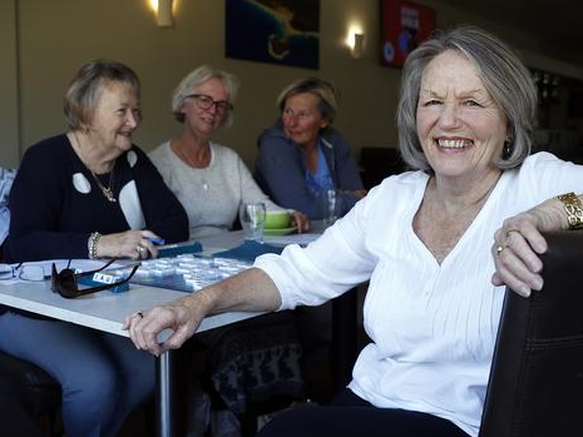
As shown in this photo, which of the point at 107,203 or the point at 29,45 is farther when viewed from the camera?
the point at 29,45

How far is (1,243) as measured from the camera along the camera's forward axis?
2103 millimetres

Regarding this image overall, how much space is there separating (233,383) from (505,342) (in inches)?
64.1

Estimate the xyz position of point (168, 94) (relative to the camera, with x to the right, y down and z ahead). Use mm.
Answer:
(-903, -914, 5347)

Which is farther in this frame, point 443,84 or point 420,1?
point 420,1

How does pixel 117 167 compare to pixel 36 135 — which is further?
pixel 36 135

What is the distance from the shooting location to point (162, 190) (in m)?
2.44

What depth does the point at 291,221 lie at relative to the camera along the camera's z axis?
2.64m

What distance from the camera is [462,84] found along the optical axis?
1.35m

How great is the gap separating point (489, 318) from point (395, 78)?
23.7ft

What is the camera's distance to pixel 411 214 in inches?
57.4

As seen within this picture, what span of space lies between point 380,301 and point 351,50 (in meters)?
6.19

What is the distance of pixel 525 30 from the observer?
10812mm

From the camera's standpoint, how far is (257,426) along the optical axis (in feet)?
7.91

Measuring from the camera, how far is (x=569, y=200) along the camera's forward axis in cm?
103

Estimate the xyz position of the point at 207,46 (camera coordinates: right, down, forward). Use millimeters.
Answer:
(-653, -1337, 5642)

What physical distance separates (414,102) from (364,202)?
238 mm

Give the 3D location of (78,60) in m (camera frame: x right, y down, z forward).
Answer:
(-1.38, -1.03, 4.74)

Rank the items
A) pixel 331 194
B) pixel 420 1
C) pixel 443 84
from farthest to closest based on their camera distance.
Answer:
pixel 420 1
pixel 331 194
pixel 443 84

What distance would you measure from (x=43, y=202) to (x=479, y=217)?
51.3 inches

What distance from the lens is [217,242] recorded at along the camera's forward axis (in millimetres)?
2400

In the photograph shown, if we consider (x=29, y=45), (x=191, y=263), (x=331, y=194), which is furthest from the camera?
(x=29, y=45)

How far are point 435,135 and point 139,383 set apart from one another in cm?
109
